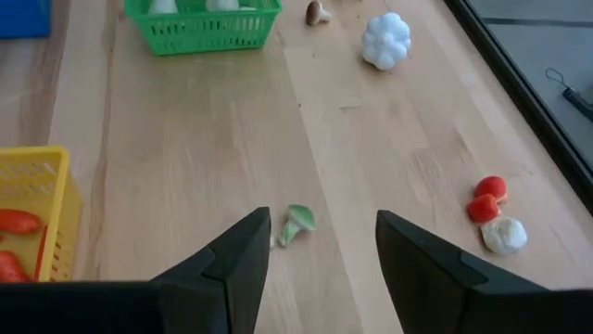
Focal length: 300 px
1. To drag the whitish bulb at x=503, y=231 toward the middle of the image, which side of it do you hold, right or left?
left
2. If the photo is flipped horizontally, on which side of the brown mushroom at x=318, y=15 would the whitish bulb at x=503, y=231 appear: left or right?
left
